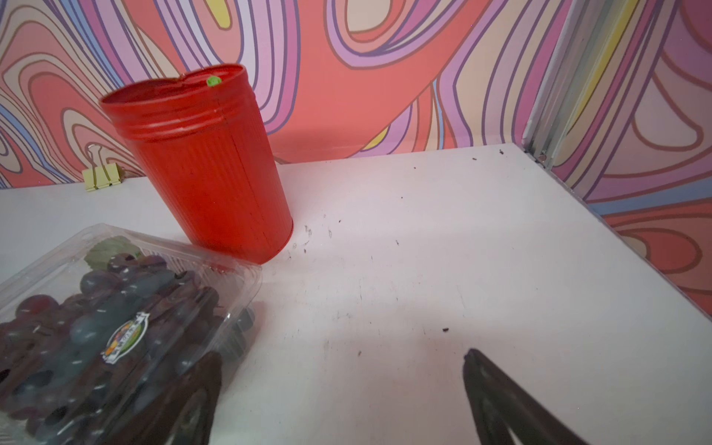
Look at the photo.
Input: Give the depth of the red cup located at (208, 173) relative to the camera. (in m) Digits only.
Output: 0.200
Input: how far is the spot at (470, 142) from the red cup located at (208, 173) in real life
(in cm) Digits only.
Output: 39.6
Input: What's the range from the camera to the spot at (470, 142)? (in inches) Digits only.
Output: 16.4
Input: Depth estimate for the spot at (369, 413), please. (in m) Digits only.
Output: 0.158
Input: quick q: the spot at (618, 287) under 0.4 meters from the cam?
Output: yes
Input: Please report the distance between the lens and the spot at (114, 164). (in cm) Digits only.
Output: 42.6
